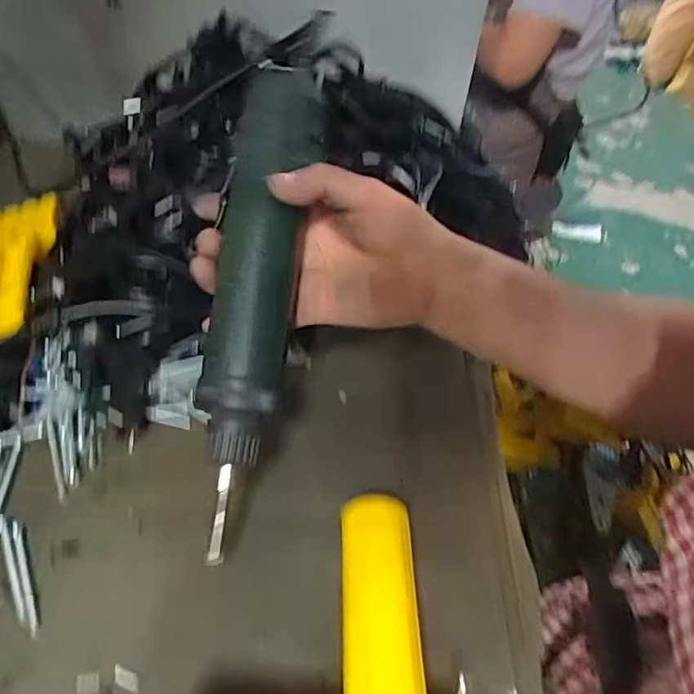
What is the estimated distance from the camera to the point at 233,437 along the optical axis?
26.2cm

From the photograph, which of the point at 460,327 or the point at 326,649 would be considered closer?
the point at 326,649

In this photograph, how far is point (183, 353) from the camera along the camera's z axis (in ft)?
1.276

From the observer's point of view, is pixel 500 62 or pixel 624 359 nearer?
pixel 624 359

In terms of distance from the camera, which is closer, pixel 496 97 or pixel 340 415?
pixel 340 415

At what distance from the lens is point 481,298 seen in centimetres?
30.6

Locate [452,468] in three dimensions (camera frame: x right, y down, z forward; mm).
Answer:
(66, 76, 349)

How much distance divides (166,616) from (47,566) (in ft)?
0.230

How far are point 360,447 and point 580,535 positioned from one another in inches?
31.29

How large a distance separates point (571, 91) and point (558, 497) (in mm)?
873

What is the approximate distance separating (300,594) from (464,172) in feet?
1.400

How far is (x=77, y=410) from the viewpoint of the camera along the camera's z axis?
34.1 cm

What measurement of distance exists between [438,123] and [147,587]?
1.685ft

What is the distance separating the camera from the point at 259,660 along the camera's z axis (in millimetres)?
250

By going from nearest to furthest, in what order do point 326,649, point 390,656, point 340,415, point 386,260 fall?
1. point 390,656
2. point 326,649
3. point 386,260
4. point 340,415

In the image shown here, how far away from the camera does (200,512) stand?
302 millimetres

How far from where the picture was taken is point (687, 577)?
0.770ft

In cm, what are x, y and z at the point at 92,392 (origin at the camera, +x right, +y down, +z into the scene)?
(-15.7, 2.8, 34.4)

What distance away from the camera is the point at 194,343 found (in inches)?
15.58

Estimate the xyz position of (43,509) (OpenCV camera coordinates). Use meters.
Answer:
(-0.166, 0.088, 0.305)

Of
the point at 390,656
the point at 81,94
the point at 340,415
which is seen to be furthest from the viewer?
the point at 81,94

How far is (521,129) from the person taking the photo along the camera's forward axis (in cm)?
123.5

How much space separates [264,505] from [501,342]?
160mm
